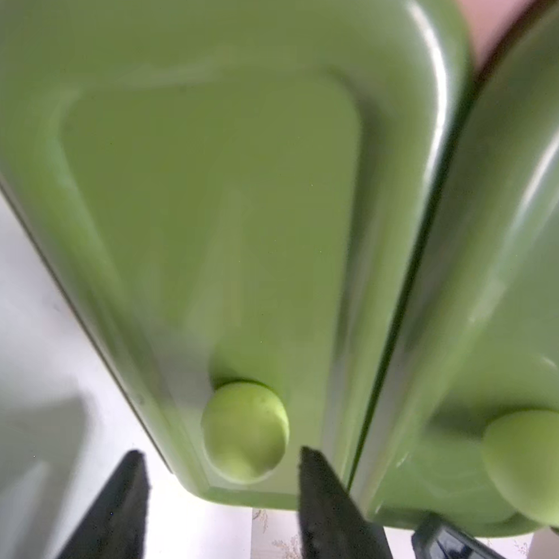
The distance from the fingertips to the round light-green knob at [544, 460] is 7.1 cm.
